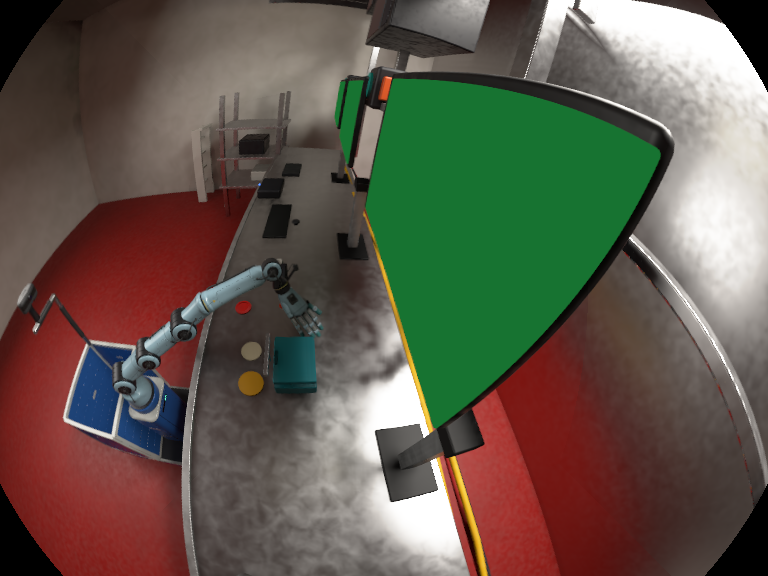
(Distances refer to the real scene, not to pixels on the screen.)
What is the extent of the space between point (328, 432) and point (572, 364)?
1.53m

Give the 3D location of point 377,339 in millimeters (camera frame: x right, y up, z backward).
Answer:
(-29, -232, -1155)

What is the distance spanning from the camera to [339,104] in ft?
6.49

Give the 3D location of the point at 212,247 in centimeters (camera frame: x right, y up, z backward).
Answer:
(-206.8, 48.8, -263.7)

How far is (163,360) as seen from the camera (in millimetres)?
1553

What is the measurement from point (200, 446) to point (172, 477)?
1106mm

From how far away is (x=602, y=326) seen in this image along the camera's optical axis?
1146 millimetres

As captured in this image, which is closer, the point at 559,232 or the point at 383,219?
the point at 559,232

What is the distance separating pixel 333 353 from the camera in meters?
1.05

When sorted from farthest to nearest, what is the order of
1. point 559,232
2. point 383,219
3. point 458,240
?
point 383,219
point 458,240
point 559,232

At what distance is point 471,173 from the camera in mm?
301

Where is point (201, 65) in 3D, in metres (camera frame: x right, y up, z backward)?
(-2.714, 3.309, -2.138)

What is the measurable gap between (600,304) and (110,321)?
160.28 inches

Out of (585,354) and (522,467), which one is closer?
(585,354)

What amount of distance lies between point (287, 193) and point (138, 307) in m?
1.95

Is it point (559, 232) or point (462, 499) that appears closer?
point (559, 232)

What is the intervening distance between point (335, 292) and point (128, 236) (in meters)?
3.72

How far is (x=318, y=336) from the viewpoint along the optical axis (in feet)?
3.35

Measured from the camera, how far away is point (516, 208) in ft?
0.76

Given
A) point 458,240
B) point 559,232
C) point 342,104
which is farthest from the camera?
point 342,104

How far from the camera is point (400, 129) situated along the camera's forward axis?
1.802ft

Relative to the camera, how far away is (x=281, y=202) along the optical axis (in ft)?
6.17

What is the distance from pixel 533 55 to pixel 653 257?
59.3cm
